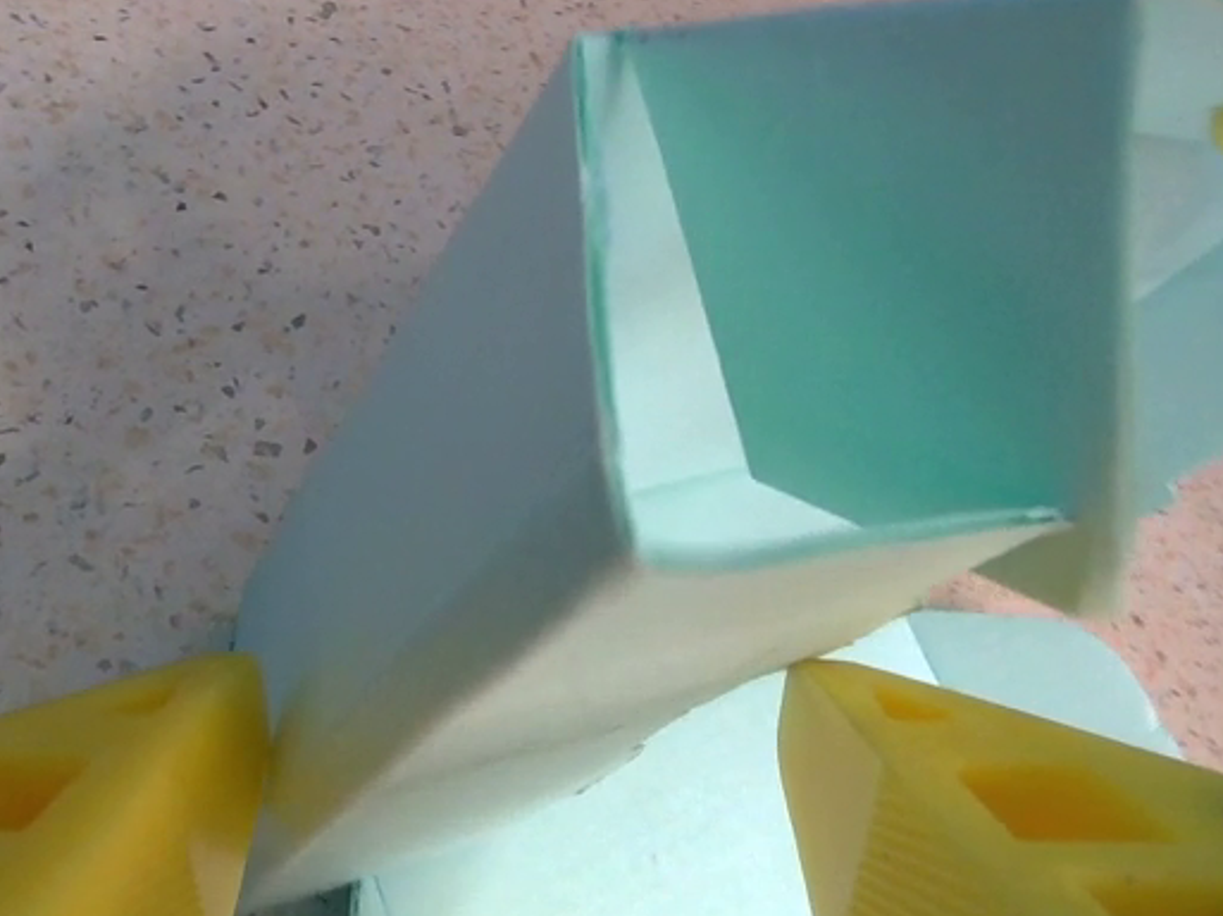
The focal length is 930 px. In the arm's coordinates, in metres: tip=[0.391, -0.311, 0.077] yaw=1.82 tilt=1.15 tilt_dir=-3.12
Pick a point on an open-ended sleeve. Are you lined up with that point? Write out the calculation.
Open-ended sleeve: pixel (821, 270)
Spot straight below the gripper: (522, 704)
Gap right in the image: about 0.003 m
Gap up in the image: about 0.022 m
Image right, in the arm's axes = (cos(yaw), sin(yaw)) = (cos(1.82), sin(1.82)) = (-0.247, 0.969)
Image up, in the arm's axes = (-sin(yaw), cos(yaw)) = (-0.969, -0.247)
Move = gap right * image right + gap up * image up = 0.003 * (-0.247, 0.969) + 0.022 * (-0.969, -0.247) = (-0.022, -0.003) m
Goal = tip + move = (0.391, -0.311) + (-0.022, -0.003) = (0.369, -0.314) m
Length of the move = sqrt((-0.022)^2 + (-0.003)^2) = 0.022 m
Lined up (within 0.02 m)? 0.022 >= 0.02, so no
